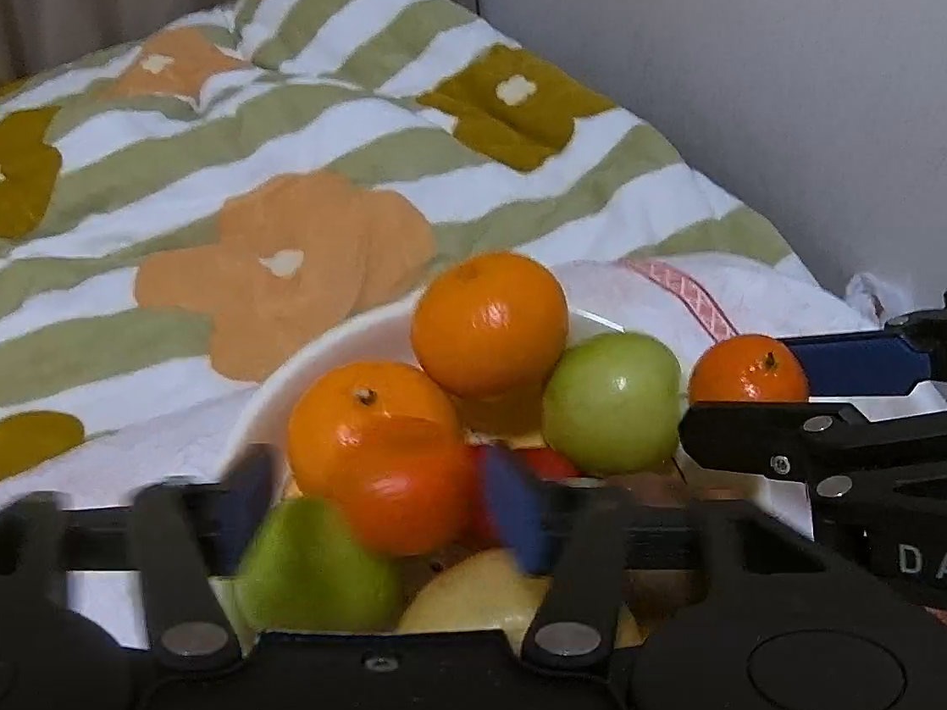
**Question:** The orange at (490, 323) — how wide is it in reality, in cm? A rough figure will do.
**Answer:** That'd be about 6 centimetres.

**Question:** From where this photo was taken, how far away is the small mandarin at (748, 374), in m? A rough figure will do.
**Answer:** Its depth is about 0.15 metres.

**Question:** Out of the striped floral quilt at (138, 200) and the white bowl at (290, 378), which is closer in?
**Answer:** It looks like the white bowl is nearer.

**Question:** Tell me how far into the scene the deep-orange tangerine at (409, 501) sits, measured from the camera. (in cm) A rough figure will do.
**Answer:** Somewhere near 17 centimetres.

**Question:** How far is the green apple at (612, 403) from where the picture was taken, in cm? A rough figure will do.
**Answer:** Roughly 21 centimetres.

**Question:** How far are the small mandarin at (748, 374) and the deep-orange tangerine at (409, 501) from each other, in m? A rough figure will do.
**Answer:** That's roughly 0.10 metres.

